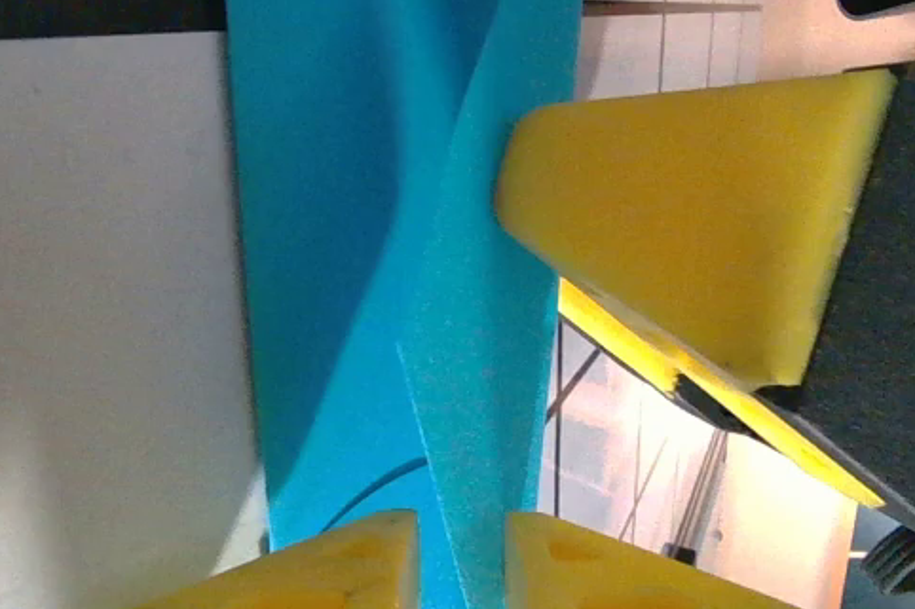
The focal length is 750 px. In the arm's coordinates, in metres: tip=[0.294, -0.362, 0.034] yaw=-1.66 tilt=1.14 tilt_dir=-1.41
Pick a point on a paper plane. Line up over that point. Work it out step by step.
Paper plane: pixel (414, 156)
Going straight down, the gripper lands at: (315, 506)
Error right in the picture ≈ 0.022 m
Error up in the picture ≈ 0.046 m
Picture right, in the arm's axes = (cos(yaw), sin(yaw)) = (cos(-1.66), sin(-1.66)) = (-0.089, -0.996)
Picture up, in the arm's axes = (-sin(yaw), cos(yaw)) = (0.996, -0.089)
Move = error right × picture right + error up × picture up = 0.022 × (-0.089, -0.996) + 0.046 × (0.996, -0.089) = (0.044, -0.026) m
Goal = tip + move = (0.294, -0.362) + (0.044, -0.026) = (0.338, -0.388) m
Distance to move = √(0.044² + (-0.026)²) = 0.051 m
Lined up before the move (within 0.02 m)? 0.051 ≥ 0.02, so no
